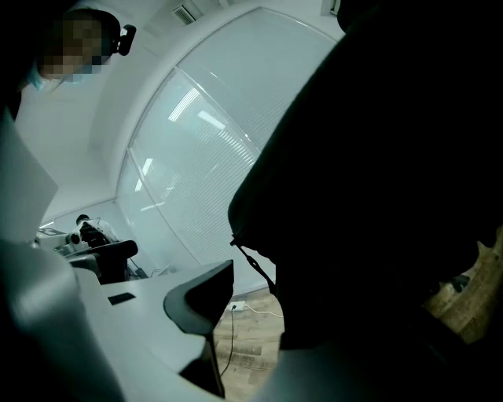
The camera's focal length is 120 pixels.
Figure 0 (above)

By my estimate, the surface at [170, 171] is 105cm from the camera.
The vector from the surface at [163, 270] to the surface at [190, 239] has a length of 107cm.
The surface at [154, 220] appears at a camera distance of 129cm.
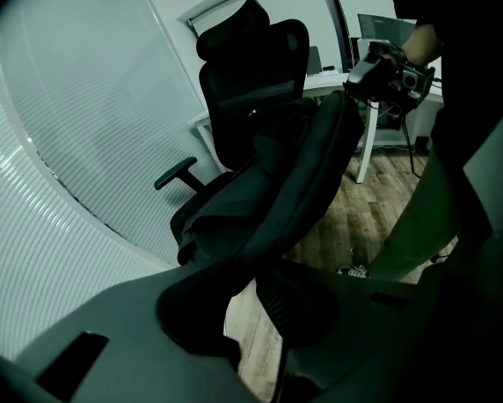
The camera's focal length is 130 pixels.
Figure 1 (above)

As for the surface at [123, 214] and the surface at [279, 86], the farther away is the surface at [123, 214].
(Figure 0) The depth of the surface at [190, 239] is 117cm.
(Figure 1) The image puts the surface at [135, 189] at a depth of 58cm.
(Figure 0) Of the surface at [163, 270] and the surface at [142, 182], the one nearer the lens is the surface at [142, 182].
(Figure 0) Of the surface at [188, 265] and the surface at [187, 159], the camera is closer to the surface at [187, 159].
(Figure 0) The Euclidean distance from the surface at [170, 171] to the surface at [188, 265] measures 114cm.
